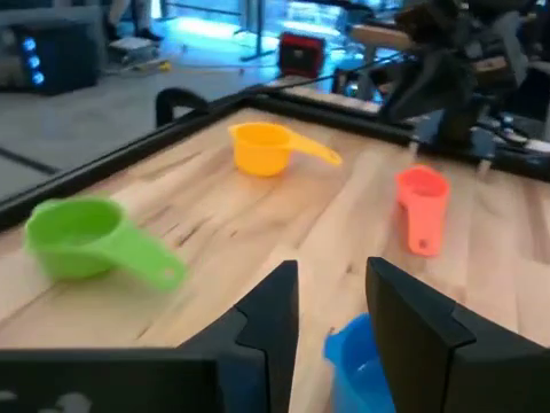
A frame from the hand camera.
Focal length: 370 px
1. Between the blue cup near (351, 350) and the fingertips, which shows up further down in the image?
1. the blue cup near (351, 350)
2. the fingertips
1
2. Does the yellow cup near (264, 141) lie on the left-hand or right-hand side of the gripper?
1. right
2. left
2
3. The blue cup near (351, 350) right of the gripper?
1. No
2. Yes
2
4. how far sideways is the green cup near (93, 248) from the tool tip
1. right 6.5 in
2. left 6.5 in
2
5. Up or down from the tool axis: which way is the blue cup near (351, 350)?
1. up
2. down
2
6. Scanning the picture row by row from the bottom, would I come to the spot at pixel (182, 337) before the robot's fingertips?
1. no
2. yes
2
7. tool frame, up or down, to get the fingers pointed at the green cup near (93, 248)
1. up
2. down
2
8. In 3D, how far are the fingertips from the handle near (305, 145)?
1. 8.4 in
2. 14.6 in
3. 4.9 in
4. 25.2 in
2
